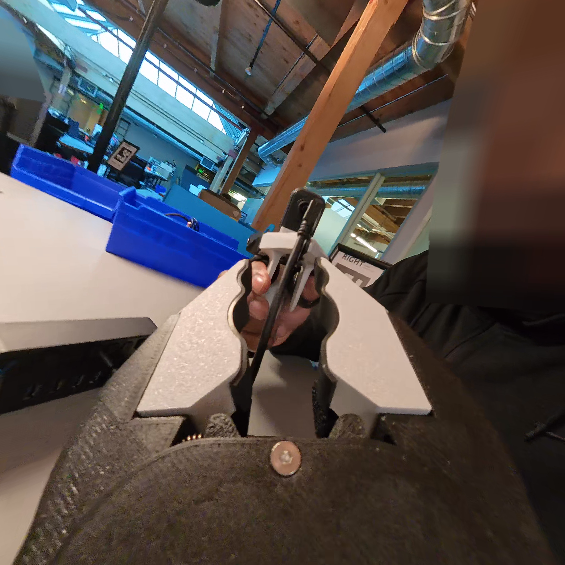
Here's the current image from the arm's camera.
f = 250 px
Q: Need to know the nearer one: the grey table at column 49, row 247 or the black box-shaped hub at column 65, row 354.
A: The black box-shaped hub
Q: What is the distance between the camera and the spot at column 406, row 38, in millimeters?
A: 2361 mm
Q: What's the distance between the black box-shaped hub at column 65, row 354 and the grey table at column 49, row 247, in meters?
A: 0.289 m
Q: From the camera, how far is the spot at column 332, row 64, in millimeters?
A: 3283 mm
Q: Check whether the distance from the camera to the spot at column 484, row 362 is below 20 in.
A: Yes
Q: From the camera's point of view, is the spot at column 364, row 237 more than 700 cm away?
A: No
